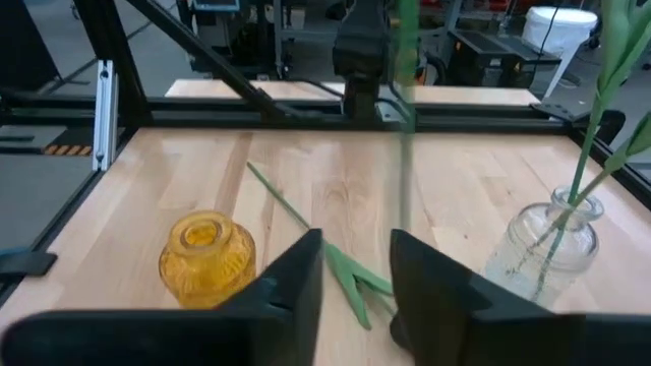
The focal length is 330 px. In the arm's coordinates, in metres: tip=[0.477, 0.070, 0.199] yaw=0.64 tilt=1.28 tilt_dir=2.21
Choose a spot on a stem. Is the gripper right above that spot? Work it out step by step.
Stem: pixel (405, 153)
Spot straight below the gripper: below the image
Error right in the image ≈ 0.104 m
Error up in the image ≈ 0.342 m
Image right, in the arm's axes = (cos(yaw), sin(yaw)) = (cos(0.64), sin(0.64)) = (0.802, 0.597)
Image up, in the arm's axes = (-sin(yaw), cos(yaw)) = (-0.597, 0.802)
Move = error right · image right + error up · image up = 0.104 · (0.802, 0.597) + 0.342 · (-0.597, 0.802) = (-0.121, 0.336) m
New position = tip + move = (0.477, 0.070) + (-0.121, 0.336) = (0.356, 0.406) m
Distance to move = √((-0.121)² + 0.336²) = 0.357 m
Lined up (within 0.02 m)? 0.357 ≥ 0.02, so no
